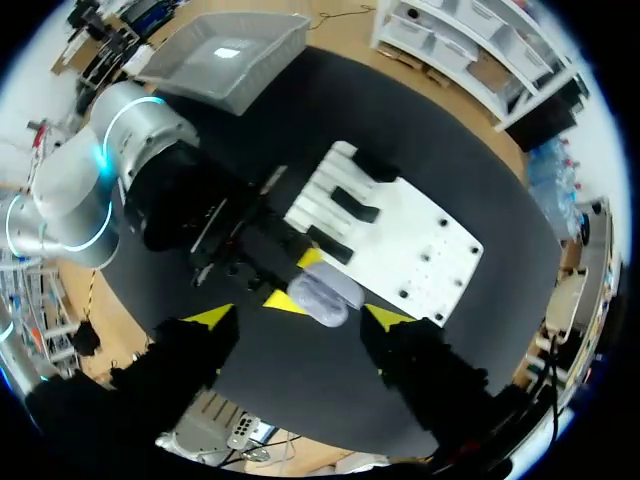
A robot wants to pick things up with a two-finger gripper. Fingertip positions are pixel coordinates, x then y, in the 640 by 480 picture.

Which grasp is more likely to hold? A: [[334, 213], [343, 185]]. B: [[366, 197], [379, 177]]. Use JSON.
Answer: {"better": "A", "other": "misses"}

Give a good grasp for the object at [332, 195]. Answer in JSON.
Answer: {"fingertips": [[343, 220], [359, 194]]}

